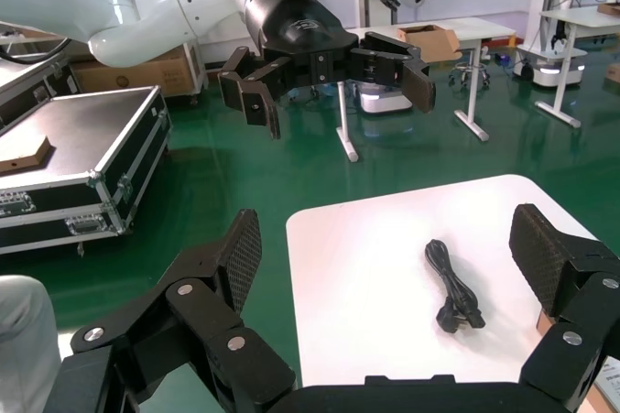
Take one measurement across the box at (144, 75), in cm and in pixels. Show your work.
Real size ≈ 88.2 cm
Edge pixels: (81, 85), (195, 68)
Size in pixels = √((195 − 81)² + (85 − 68)²) = 115 px
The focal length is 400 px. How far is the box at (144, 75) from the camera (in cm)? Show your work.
Depth = focal length × real size ÷ size in pixels = 400 × 88.2 ÷ 115 = 306.8 cm
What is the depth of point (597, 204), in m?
1.959
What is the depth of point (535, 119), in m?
2.828
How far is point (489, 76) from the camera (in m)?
3.653
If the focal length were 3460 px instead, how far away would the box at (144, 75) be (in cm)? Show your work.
Depth = focal length × real size ÷ size in pixels = 3460 × 88.2 ÷ 115 = 2653.7 cm
